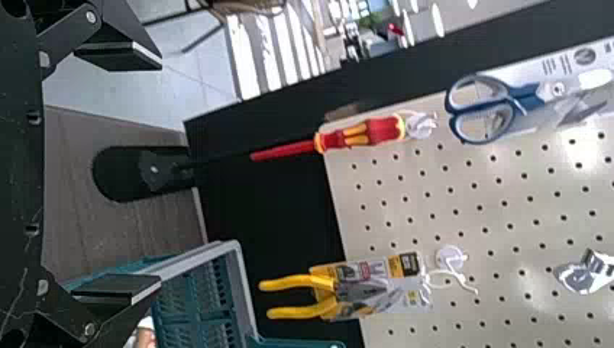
Q: Say how far the point at column 561, row 300 is from the point at column 536, row 192.
(A) 6.7 centimeters
(B) 13.3 centimeters
A: B
Q: Estimate how far from the lens the point at column 252, row 128 is.
(A) 54.9 centimeters
(B) 30.1 centimeters
A: A
Q: is the point at column 304, row 225 further away than 21 centimeters from cam
(A) Yes
(B) No
A: A
Q: What distance separates the point at column 536, row 192 from the camera?
(A) 38.0 centimeters
(B) 26.8 centimeters
(C) 18.9 centimeters
A: A
Q: Estimate depth: the point at column 561, row 300.
(A) 78.0 centimeters
(B) 37.2 centimeters
A: B
Q: How far off is the point at column 190, row 158 from whoever took this picture?
(A) 31.2 centimeters
(B) 109.2 centimeters
(C) 16.7 centimeters
(D) 58.4 centimeters
A: D
Q: depth from camera for the point at column 303, row 299
(A) 98.0 centimeters
(B) 52.4 centimeters
A: B
Q: From this vantage point, how far off is the point at column 561, row 255?
(A) 37.2 centimeters
(B) 62.4 centimeters
(C) 13.3 centimeters
(D) 22.2 centimeters
A: A
